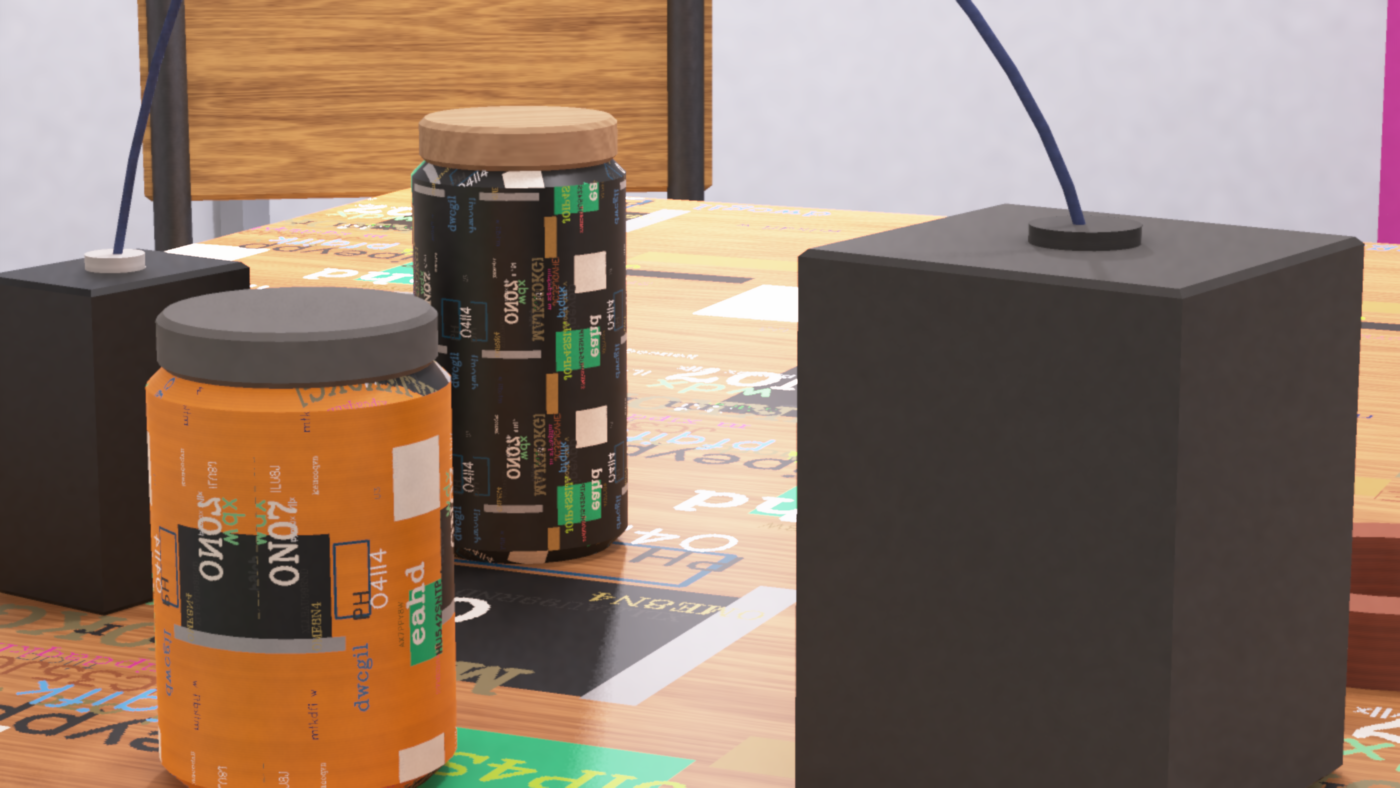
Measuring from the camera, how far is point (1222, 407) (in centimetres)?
78.7

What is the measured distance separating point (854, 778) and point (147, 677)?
9.63 inches

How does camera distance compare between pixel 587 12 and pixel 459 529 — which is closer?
pixel 459 529

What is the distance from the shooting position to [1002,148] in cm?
391.2

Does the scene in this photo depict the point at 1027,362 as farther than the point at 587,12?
No

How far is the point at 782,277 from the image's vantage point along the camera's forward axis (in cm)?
169.3

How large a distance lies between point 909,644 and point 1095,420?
0.085 metres

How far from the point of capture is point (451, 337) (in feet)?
3.557

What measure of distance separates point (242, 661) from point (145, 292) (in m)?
0.232

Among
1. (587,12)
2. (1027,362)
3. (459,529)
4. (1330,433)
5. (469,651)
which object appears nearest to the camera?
(1027,362)

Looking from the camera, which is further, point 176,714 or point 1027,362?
point 176,714

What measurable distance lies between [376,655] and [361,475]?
50 millimetres

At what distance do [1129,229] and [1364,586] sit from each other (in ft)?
0.870

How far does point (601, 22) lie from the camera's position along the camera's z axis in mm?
2322

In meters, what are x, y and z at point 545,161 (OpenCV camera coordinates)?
(-0.053, -0.079, 1.069)

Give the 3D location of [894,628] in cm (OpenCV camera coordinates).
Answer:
(5.1, 6.2, 82.7)

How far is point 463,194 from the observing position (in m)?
1.071

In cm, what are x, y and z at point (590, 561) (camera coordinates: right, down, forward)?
(-3.8, 5.9, 110.3)

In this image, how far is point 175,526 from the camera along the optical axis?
2.743 feet

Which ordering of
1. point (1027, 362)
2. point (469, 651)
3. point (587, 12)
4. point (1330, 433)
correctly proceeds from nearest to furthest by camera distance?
point (1027, 362) < point (1330, 433) < point (469, 651) < point (587, 12)

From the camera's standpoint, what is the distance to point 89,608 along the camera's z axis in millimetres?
1035

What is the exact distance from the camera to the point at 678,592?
1.062 m

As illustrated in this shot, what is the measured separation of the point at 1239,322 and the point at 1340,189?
3.271m
